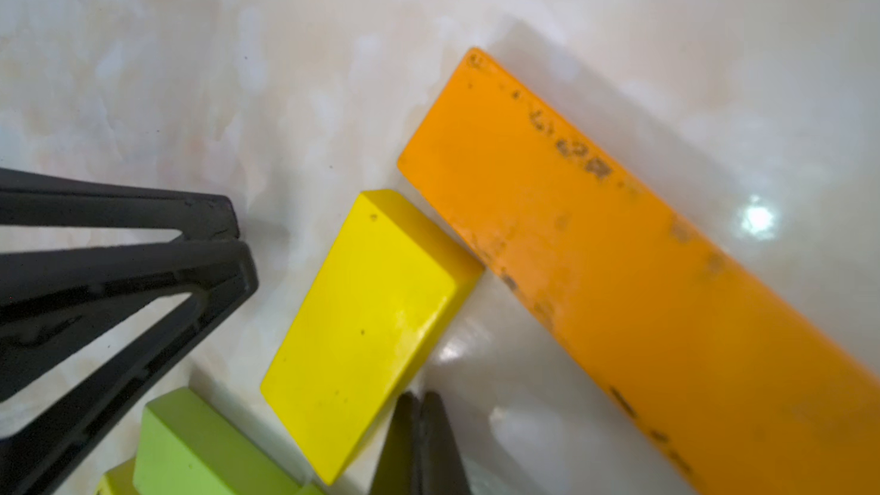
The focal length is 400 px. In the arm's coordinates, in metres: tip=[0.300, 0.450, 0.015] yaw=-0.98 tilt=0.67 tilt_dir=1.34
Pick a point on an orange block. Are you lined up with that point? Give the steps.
Orange block: at (806, 452)
Spot straight below the gripper: (434, 420)
Offset right in the image ≈ 0.064 m
Offset up in the image ≈ 0.017 m (measured in the arm's xy plane; from this camera angle, the point appears below the landing spot)
Image right, in the arm's axes = (cos(yaw), sin(yaw)) = (cos(-0.98), sin(-0.98)) = (0.557, -0.830)
Image up, in the arm's axes = (-sin(yaw), cos(yaw)) = (0.830, 0.557)
Move = offset right × image right + offset up × image up = 0.064 × (0.557, -0.830) + 0.017 × (0.830, 0.557) = (0.050, -0.044) m
Goal = tip + move = (0.300, 0.450) + (0.050, -0.044) = (0.350, 0.406) m
Distance to move = √(0.050² + (-0.044)²) = 0.067 m
Lined up (within 0.02 m)? 0.067 ≥ 0.02, so no
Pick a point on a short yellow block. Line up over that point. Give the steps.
Short yellow block: at (397, 276)
Spot straight below the gripper: (434, 420)
Offset right in the image ≈ 0.000 m
Offset up in the image ≈ 0.035 m
Image right, in the arm's axes = (cos(yaw), sin(yaw)) = (cos(-0.98), sin(-0.98)) = (0.557, -0.830)
Image up, in the arm's axes = (-sin(yaw), cos(yaw)) = (0.830, 0.557)
Move = offset right × image right + offset up × image up = 0.000 × (0.557, -0.830) + 0.035 × (0.830, 0.557) = (0.029, 0.019) m
Goal = tip + move = (0.300, 0.450) + (0.029, 0.019) = (0.329, 0.469) m
Distance to move = √(0.029² + 0.019²) = 0.035 m
Lined up before the move (within 0.02 m)? 0.035 ≥ 0.02, so no
